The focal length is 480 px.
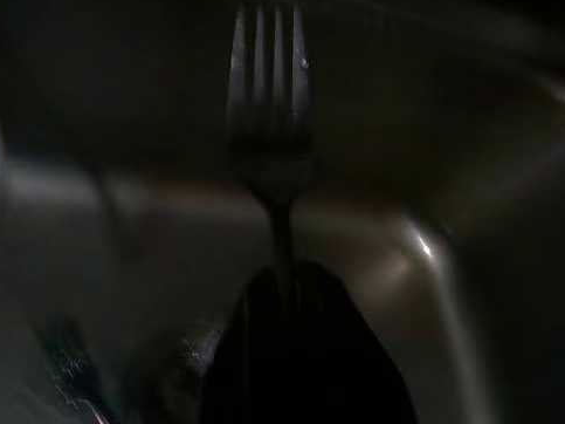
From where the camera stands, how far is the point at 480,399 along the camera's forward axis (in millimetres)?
394

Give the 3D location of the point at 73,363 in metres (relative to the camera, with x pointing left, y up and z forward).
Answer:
(0.149, -0.107, 0.327)

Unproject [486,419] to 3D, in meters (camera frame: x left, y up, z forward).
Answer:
(-0.161, -0.165, 0.387)

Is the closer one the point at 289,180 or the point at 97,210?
the point at 289,180

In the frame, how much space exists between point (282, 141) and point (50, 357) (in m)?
0.283

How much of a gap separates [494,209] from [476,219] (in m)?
0.019

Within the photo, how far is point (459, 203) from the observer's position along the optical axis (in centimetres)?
40.6

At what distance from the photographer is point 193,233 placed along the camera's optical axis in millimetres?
390

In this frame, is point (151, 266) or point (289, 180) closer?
point (289, 180)

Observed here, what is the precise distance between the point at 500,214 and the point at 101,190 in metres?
0.316

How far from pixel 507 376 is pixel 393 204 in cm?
16.2

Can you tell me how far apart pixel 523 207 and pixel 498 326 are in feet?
0.324

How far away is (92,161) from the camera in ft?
1.130

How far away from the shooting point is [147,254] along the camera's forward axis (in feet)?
1.227

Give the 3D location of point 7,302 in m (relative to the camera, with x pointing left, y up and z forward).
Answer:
(0.197, -0.065, 0.327)

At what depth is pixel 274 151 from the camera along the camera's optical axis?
12.3 centimetres

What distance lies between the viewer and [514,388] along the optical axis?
37.9 cm

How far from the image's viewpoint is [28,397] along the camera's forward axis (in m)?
0.306

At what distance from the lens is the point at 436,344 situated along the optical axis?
1.369ft

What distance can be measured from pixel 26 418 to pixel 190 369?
113 millimetres
